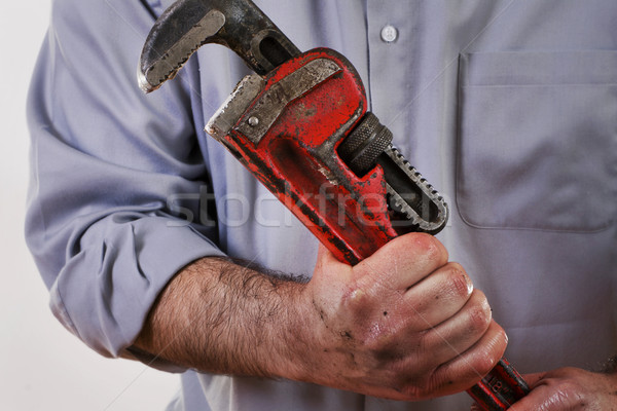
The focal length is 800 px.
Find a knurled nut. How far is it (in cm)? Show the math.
Position in the image: (365, 145)
Opposite edges: (350, 167), (378, 120)
Apparent size = sqrt((378 - 350)^2 + (167 - 120)^2) = 55 px
Physical size ≈ 3.5 cm
Depth = focal length * physical size / apparent size = 800 * 3.5 / 55 = 50.9 cm
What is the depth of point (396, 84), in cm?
63.8
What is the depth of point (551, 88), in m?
0.65
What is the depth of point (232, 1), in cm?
49.0
